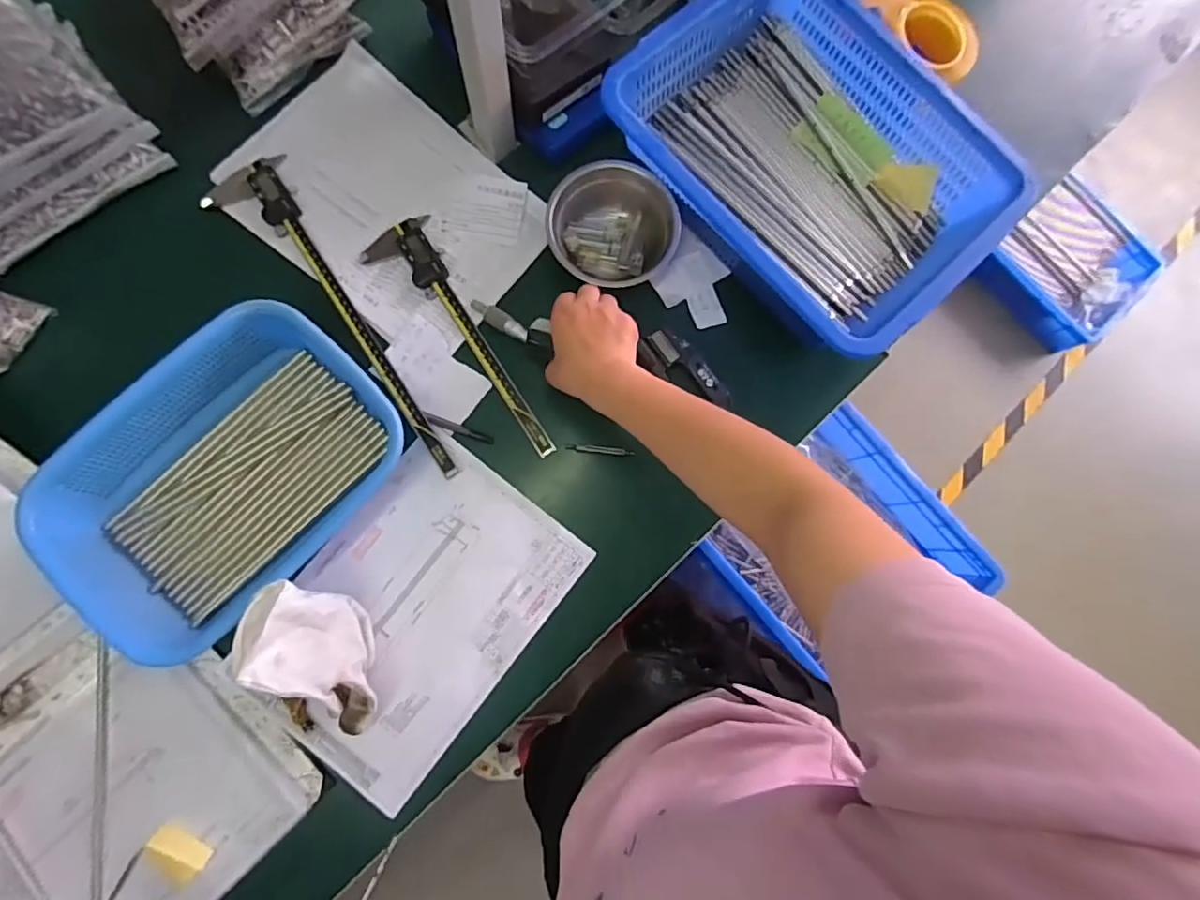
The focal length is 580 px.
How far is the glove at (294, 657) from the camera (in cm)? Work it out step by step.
Edge pixels: (234, 637), (377, 701)
Actual size ≈ 13.4 cm
Size in the image = sqrt((377 - 234)^2 + (701 - 637)^2) = 157 px
Depth = focal length * actual size / size in the image = 580 * 13.4 / 157 = 49.5 cm
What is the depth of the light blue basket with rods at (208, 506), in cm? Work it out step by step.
Edge pixels: (67, 604), (351, 358)
Actual size ≈ 34.0 cm
Size in the image = sqrt((351 - 67)^2 + (604 - 358)^2) = 376 px
Depth = focal length * actual size / size in the image = 580 * 34.0 / 376 = 52.4 cm
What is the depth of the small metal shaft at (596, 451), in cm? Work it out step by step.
Edge pixels: (568, 446), (633, 454)
Actual size ≈ 6.7 cm
Size in the image = sqrt((633 - 568)^2 + (454 - 446)^2) = 65 px
Depth = focal length * actual size / size in the image = 580 * 6.7 / 65 = 59.8 cm
